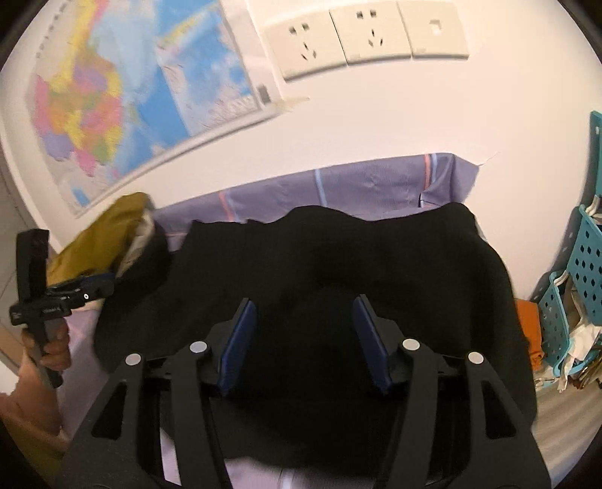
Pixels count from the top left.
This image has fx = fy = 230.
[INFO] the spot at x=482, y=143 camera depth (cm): 24.3
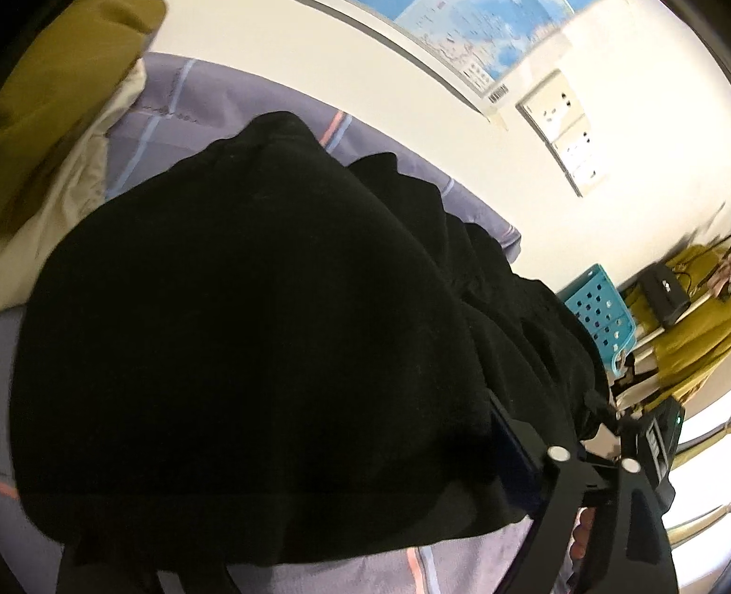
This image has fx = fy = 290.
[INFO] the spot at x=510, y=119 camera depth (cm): 27.9
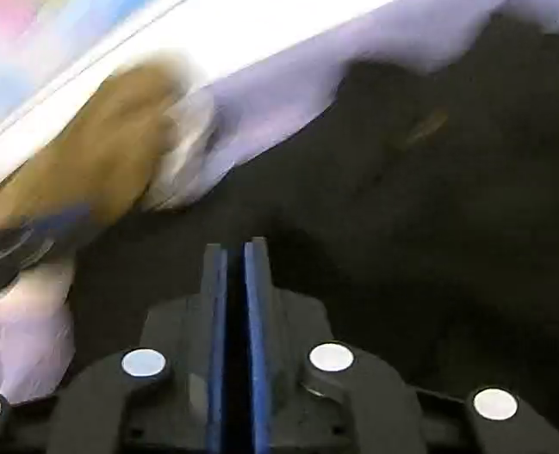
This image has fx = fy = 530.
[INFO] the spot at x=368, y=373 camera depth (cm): 8.2
